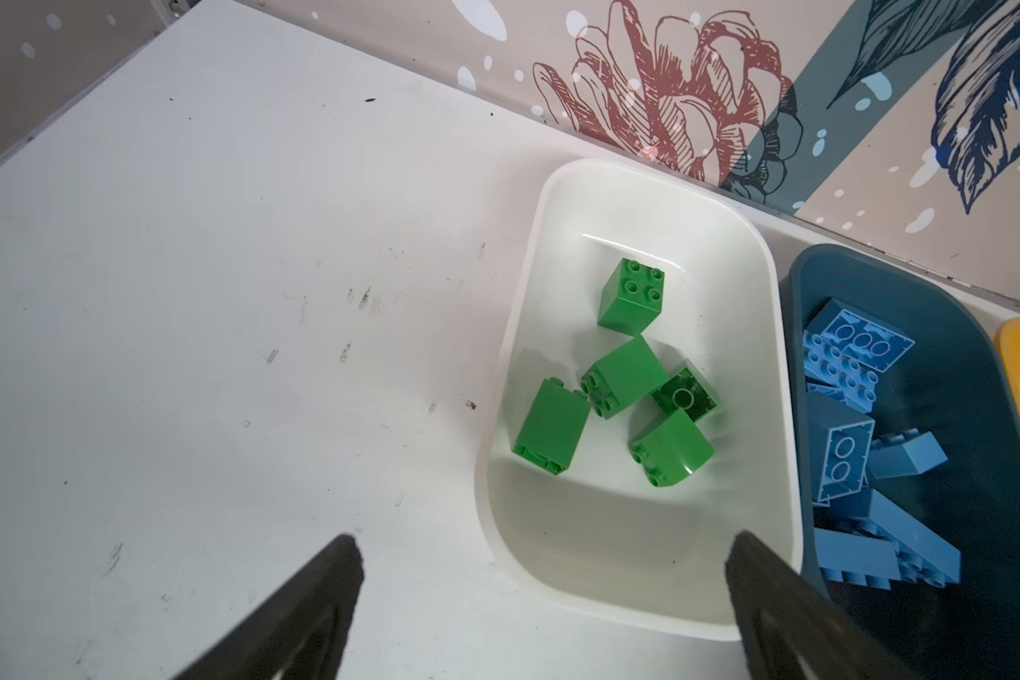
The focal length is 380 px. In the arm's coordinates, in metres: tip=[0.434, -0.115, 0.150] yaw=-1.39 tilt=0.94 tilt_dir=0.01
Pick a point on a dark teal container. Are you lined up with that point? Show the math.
Dark teal container: at (995, 627)
Where the gripper would land, going straight down: (497, 544)
Offset right in the image ~ 0.296 m
Offset up in the image ~ -0.044 m
Image right, in the arm's axes = (cos(yaw), sin(yaw)) = (cos(-1.39), sin(-1.39)) = (0.180, -0.984)
Image up, in the arm's axes = (-sin(yaw), cos(yaw)) = (0.984, 0.180)
Move = offset right * image right + offset up * image up = 0.296 * (0.180, -0.984) + (-0.044) * (0.984, 0.180) = (0.010, -0.299) m
New position = tip + move = (0.434, -0.115) + (0.010, -0.299) = (0.444, -0.414) m
Distance to move = sqrt(0.010**2 + (-0.299)**2) = 0.299 m
Lined up (within 0.02 m)? 0.299 >= 0.02, so no
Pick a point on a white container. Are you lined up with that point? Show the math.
White container: at (617, 546)
Where the gripper would land, going straight down: (497, 544)
Offset right in the image ~ 0.080 m
Offset up in the image ~ -0.003 m
Image right, in the arm's axes = (cos(yaw), sin(yaw)) = (cos(-1.39), sin(-1.39)) = (0.180, -0.984)
Image up, in the arm's axes = (-sin(yaw), cos(yaw)) = (0.984, 0.180)
Move = offset right * image right + offset up * image up = 0.080 * (0.180, -0.984) + (-0.003) * (0.984, 0.180) = (0.011, -0.079) m
New position = tip + move = (0.434, -0.115) + (0.011, -0.079) = (0.445, -0.194) m
Distance to move = sqrt(0.011**2 + (-0.079)**2) = 0.080 m
Lined up (within 0.02 m)? 0.080 >= 0.02, so no
